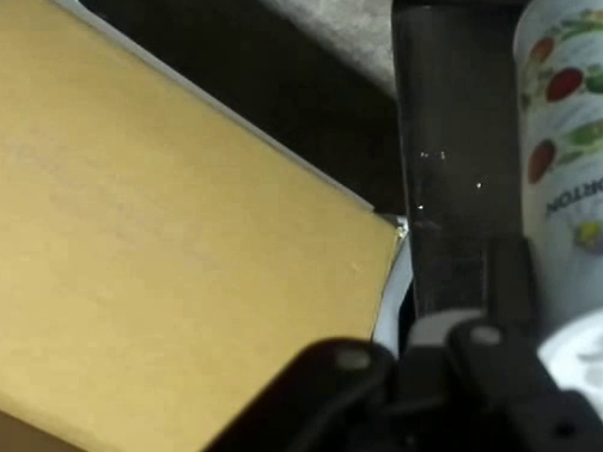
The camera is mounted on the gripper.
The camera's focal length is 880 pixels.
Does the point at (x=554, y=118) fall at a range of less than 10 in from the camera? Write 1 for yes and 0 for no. 1
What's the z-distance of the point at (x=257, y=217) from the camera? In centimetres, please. about 80 cm
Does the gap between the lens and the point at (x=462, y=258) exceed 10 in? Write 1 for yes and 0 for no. 1
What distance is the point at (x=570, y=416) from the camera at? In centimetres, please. about 10 cm
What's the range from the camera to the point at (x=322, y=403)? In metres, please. about 0.11 m
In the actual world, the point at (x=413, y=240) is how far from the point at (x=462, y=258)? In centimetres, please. about 3 cm
